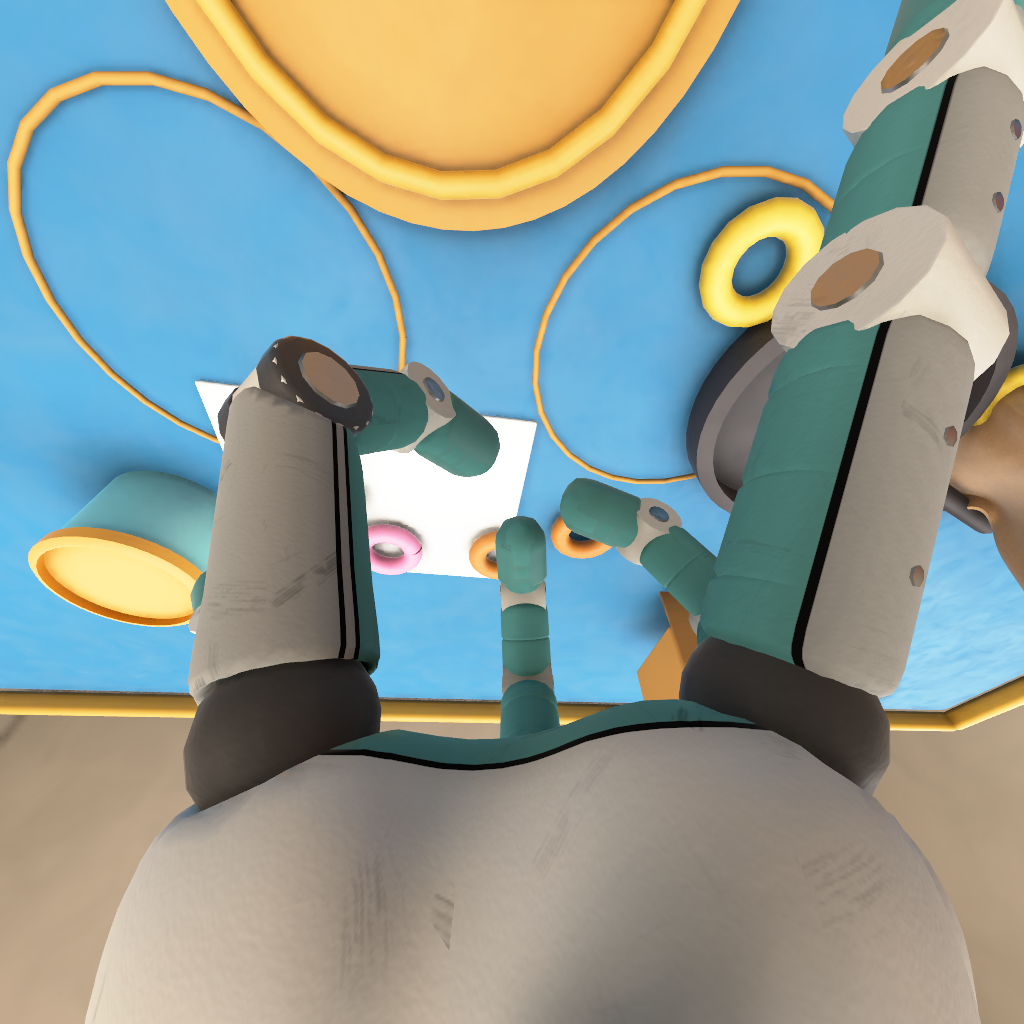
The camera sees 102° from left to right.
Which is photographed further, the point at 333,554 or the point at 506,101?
the point at 506,101

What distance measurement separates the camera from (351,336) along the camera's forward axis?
9.54 inches

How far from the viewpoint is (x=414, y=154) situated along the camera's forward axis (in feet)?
0.568

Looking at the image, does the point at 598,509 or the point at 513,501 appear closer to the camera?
the point at 598,509

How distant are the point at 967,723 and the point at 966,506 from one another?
25.06 inches

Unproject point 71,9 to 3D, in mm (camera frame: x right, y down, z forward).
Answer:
(-168, -192, 156)

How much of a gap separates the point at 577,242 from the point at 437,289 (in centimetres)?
7.8

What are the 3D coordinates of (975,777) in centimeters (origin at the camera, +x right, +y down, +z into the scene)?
(195.7, 112.1, 172.6)

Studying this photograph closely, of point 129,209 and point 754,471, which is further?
point 129,209

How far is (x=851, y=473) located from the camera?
4.1 cm

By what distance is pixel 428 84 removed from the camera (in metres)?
0.159

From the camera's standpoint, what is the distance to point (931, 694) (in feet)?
2.094

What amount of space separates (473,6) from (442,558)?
328mm

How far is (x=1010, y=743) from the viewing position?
63.92 inches

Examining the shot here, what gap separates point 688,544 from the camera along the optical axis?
121mm

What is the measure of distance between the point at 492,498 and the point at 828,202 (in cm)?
25.6

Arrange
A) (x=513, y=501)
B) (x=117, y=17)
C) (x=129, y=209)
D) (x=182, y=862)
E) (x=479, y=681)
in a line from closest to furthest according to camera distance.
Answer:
(x=182, y=862), (x=117, y=17), (x=129, y=209), (x=513, y=501), (x=479, y=681)

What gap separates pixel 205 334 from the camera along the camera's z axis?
0.240 m

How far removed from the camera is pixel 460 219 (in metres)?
0.191

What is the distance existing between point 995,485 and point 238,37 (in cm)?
48.2

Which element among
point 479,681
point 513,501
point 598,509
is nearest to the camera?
point 598,509

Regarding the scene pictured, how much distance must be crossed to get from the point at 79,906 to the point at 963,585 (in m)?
2.929

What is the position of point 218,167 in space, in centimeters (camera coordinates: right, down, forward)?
(-13.5, -15.9, 18.8)
